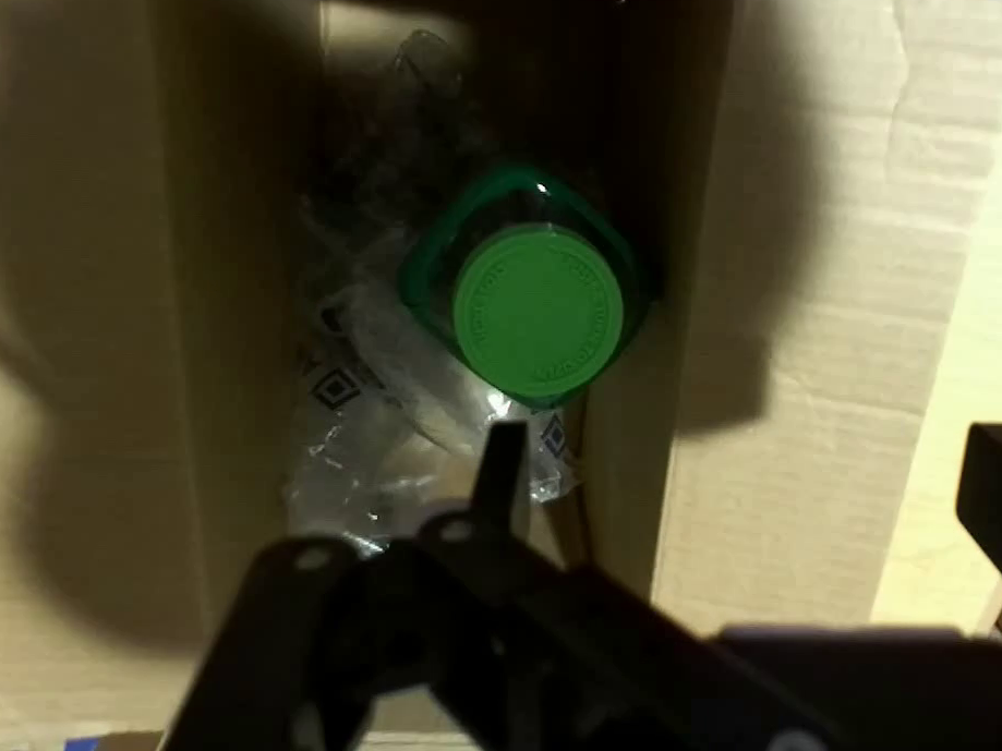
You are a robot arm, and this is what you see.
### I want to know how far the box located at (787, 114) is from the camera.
24.4 cm

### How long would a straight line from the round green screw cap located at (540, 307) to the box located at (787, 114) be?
9.9 cm

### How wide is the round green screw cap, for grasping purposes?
5.7 cm

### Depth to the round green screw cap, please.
26.8 cm

